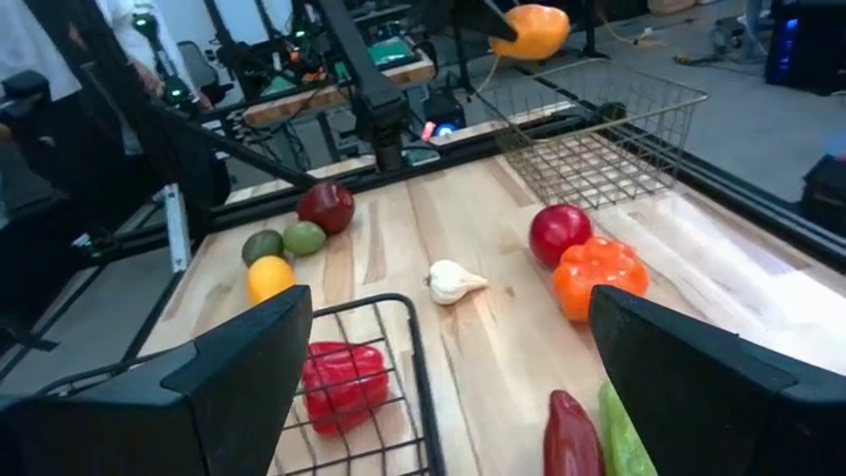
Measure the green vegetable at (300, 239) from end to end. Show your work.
Real span ≈ 5.4 cm
Opposite edges: (286, 245), (321, 231)
Span in pixels = √((321 - 286)² + (245 - 231)²) = 38 px
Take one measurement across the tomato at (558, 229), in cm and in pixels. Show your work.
Real span ≈ 6.5 cm
Opposite edges: (532, 251), (580, 211)
Span in pixels = √((580 - 532)² + (251 - 211)²) = 62 px
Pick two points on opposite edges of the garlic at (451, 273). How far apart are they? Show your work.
Real span ≈ 4.2 cm
Opposite edges: (445, 260), (462, 296)
Span in pixels = √((462 - 445)² + (296 - 260)²) = 40 px
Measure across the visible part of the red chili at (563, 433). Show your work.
Real span ≈ 3.2 cm
Opposite edges: (545, 433), (595, 433)
Span in pixels = 595 - 545 = 50 px
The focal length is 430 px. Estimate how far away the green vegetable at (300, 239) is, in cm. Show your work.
Depth = focal length · real span / span in pixels = 430 · 5.4 / 38 = 61.1 cm
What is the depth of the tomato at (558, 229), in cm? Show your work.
Depth = focal length · real span / span in pixels = 430 · 6.5 / 62 = 45.1 cm
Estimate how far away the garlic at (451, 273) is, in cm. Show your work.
Depth = focal length · real span / span in pixels = 430 · 4.2 / 40 = 45.1 cm
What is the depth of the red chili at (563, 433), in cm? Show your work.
Depth = focal length · real span / span in pixels = 430 · 3.2 / 50 = 27.5 cm
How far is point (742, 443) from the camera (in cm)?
6.4
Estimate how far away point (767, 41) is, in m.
3.051
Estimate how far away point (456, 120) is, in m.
2.155
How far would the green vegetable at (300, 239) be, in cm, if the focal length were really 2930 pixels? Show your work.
Depth = focal length · real span / span in pixels = 2930 · 5.4 / 38 = 416.4 cm
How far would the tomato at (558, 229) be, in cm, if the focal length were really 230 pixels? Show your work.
Depth = focal length · real span / span in pixels = 230 · 6.5 / 62 = 24.1 cm
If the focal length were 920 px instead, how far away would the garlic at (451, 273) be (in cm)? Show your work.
Depth = focal length · real span / span in pixels = 920 · 4.2 / 40 = 96.6 cm
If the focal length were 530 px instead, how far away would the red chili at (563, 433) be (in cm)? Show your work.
Depth = focal length · real span / span in pixels = 530 · 3.2 / 50 = 33.9 cm
